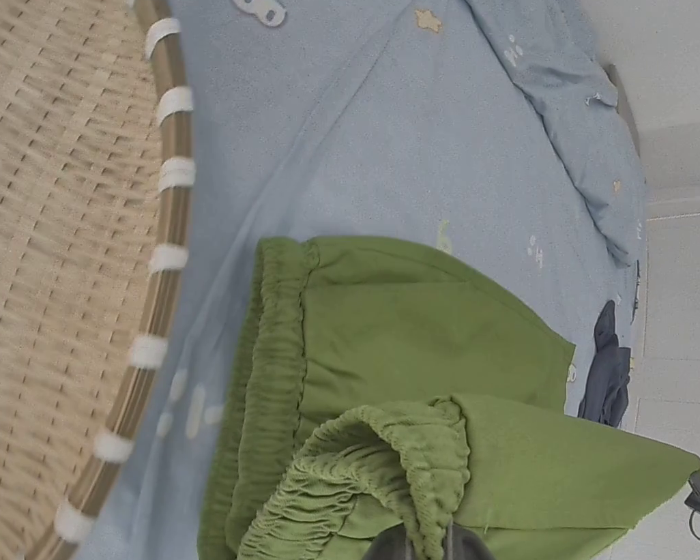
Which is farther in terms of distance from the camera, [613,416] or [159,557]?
[613,416]

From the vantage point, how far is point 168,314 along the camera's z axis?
0.103 m

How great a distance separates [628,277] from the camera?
33.04 inches

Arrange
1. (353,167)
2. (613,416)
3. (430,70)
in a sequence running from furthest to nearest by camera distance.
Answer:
(613,416) → (430,70) → (353,167)

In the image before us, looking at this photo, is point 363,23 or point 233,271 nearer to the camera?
point 233,271

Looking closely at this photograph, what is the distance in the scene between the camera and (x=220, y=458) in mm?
165

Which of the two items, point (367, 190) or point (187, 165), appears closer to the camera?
point (187, 165)

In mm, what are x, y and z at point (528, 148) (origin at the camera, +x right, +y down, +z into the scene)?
(238, -193, 447)

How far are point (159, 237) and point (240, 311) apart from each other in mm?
92

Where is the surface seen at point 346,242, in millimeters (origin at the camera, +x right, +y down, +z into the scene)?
(-2, -23, 225)

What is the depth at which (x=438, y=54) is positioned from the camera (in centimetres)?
33.3

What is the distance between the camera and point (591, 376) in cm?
55.8

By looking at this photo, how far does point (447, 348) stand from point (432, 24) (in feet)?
1.086

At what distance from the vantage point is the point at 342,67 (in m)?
0.253

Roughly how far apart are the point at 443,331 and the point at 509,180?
243mm

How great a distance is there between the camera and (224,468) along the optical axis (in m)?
0.164

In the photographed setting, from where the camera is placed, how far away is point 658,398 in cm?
72.5

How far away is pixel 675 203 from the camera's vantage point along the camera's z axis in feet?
3.115

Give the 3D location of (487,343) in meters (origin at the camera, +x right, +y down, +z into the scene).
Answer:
(0.125, 0.056, 0.303)

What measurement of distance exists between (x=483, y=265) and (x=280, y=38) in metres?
0.265

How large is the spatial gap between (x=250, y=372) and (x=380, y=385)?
0.083 metres

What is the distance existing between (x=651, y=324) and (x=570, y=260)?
0.670 metres

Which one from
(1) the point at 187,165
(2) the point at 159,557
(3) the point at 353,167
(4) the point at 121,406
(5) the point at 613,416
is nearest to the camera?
(4) the point at 121,406
